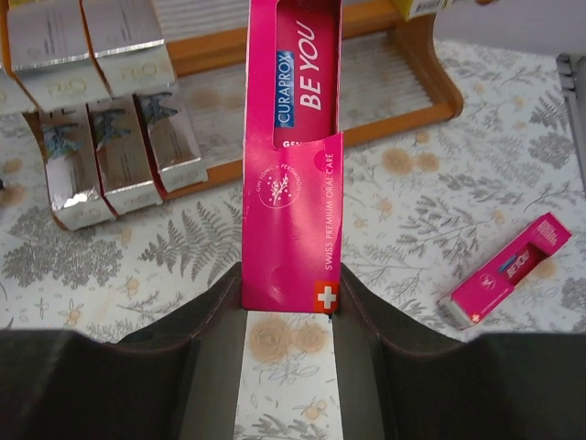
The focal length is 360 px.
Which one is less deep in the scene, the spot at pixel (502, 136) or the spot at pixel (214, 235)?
the spot at pixel (214, 235)
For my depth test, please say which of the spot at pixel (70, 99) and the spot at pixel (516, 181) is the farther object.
the spot at pixel (516, 181)
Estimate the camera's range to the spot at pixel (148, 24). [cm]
25 cm
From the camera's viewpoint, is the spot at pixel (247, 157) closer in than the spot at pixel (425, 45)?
yes
